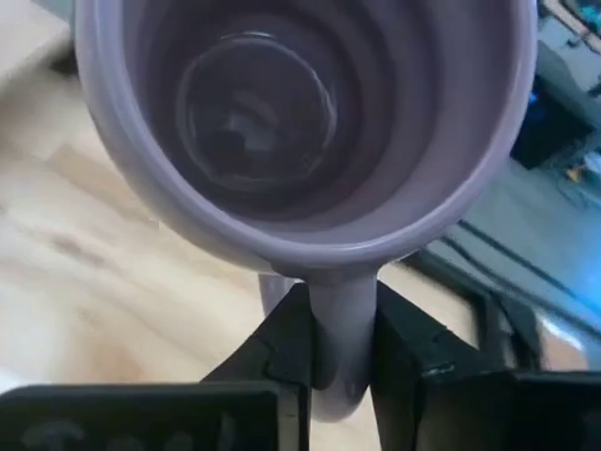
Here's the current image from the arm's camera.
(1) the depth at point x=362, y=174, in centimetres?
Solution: Seen from the camera, point x=362, y=174 lies at a depth of 14 cm.
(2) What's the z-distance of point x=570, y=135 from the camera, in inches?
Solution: The z-distance from the camera to point x=570, y=135 is 113 in.
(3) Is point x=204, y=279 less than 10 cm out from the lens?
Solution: No
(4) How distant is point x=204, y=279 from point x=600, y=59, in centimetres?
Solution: Point x=600, y=59 and point x=204, y=279 sit about 356 cm from each other.
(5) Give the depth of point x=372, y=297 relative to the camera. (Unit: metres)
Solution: Looking through the camera, point x=372, y=297 is about 0.08 m away.
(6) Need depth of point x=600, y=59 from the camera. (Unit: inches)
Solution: The distance from the camera to point x=600, y=59 is 113 in.
